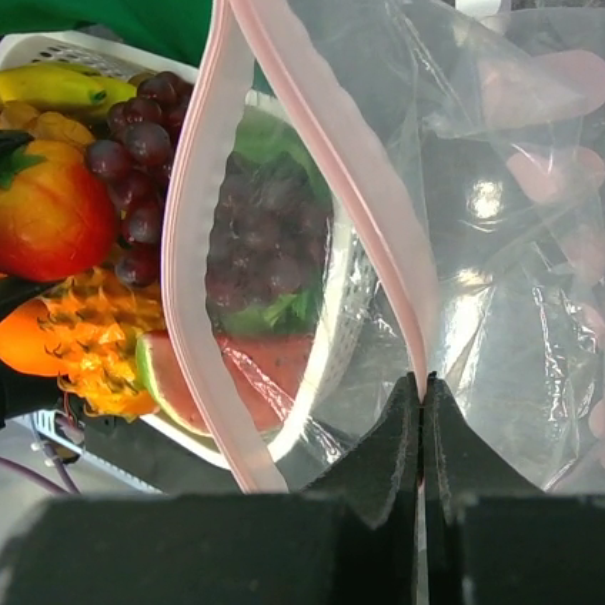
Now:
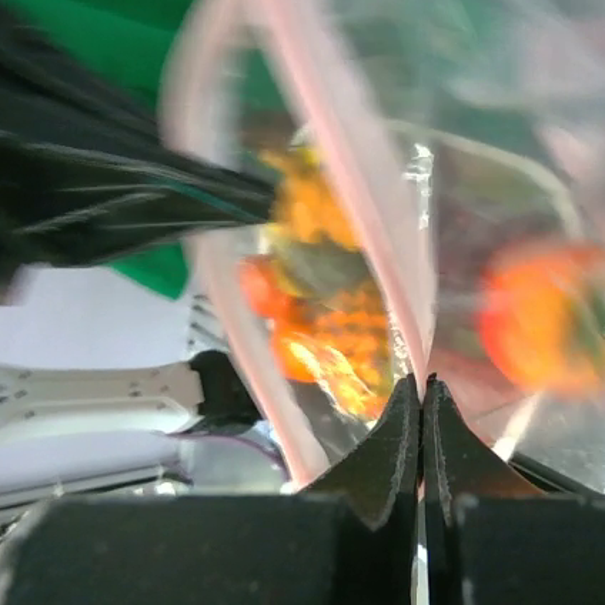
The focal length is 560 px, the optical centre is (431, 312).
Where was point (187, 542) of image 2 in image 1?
on the gripper
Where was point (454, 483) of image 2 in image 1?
on the gripper
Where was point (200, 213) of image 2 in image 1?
moved
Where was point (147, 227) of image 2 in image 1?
moved
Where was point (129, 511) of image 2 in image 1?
on the gripper
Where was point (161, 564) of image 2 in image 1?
on the gripper
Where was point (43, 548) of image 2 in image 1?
on the gripper
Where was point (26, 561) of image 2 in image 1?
on the gripper
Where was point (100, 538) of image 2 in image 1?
on the gripper
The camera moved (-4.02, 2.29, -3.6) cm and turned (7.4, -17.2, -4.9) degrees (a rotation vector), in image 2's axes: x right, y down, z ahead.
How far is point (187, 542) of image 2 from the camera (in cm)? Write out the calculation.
In image 1: it moves with the camera, so can't triangulate
Depth by eye ≈ 3.2 cm
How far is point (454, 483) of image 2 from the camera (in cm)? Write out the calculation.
In image 1: it moves with the camera, so can't triangulate
Depth by eye ≈ 8.1 cm
